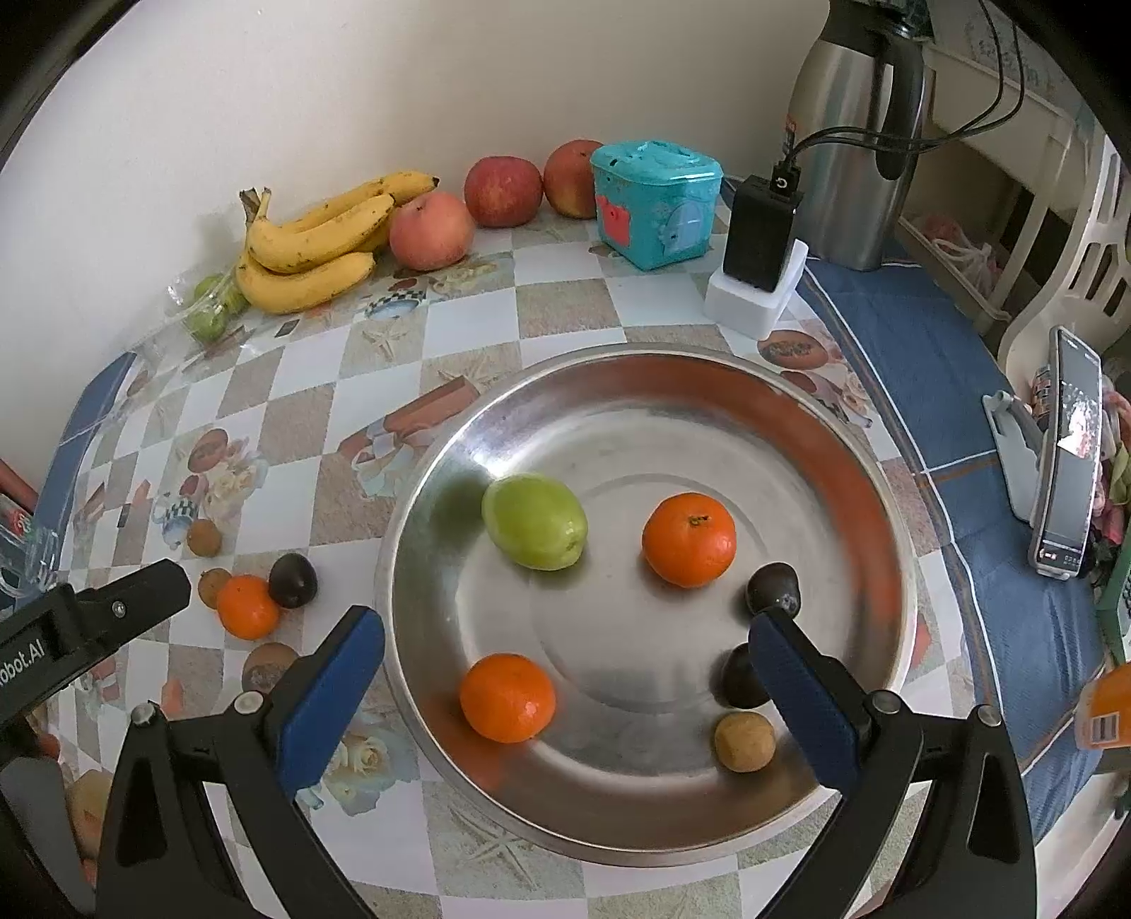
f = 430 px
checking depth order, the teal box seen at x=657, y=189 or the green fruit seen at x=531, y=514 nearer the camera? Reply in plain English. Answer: It's the green fruit.
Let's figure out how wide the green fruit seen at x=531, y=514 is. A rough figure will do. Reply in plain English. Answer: About 4 centimeters, judging by the image.
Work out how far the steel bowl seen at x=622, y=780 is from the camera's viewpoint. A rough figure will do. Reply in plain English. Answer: It's about 15 centimeters away.
